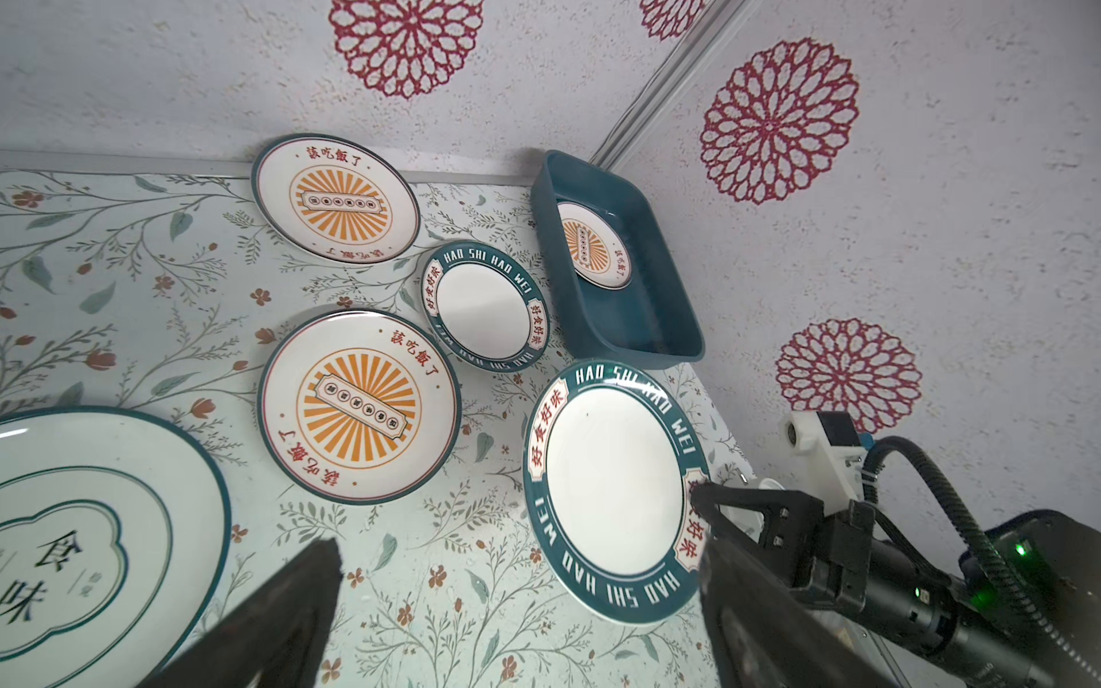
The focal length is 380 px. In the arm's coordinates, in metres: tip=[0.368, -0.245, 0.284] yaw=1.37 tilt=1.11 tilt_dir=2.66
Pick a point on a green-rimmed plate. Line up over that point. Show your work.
Green-rimmed plate: pixel (483, 299)
Spot straight below the gripper: (339, 594)
Offset right in the picture ≈ 0.106 m
Offset up in the picture ≈ 0.310 m
Picture right, in the arm's axes = (cos(yaw), sin(yaw)) = (cos(1.37), sin(1.37)) = (0.199, 0.980)
Picture up, in the arm's axes = (-sin(yaw), cos(yaw)) = (-0.980, 0.199)
Move = offset right · picture right + offset up · picture up = 0.106 · (0.199, 0.980) + 0.310 · (-0.980, 0.199) = (-0.283, 0.166) m
Target = tip + move = (0.368, -0.245) + (-0.283, 0.166) = (0.085, -0.079) m
Distance to move = √((-0.283)² + 0.166²) = 0.328 m
Lined up before the move (within 0.02 m)? 0.328 ≥ 0.02, so no
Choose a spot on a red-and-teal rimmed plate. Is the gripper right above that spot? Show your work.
Red-and-teal rimmed plate: pixel (613, 454)
Spot straight below the gripper: (339, 594)
Offset right in the picture ≈ 0.172 m
Offset up in the picture ≈ 0.089 m
Picture right, in the arm's axes = (cos(yaw), sin(yaw)) = (cos(1.37), sin(1.37)) = (0.199, 0.980)
Picture up, in the arm's axes = (-sin(yaw), cos(yaw)) = (-0.980, 0.199)
Move = offset right · picture right + offset up · picture up = 0.172 · (0.199, 0.980) + 0.089 · (-0.980, 0.199) = (-0.053, 0.186) m
Target = tip + move = (0.368, -0.245) + (-0.053, 0.186) = (0.315, -0.059) m
Distance to move = √((-0.053)² + 0.186²) = 0.193 m
Lined up (within 0.02 m)? 0.193 ≥ 0.02, so no
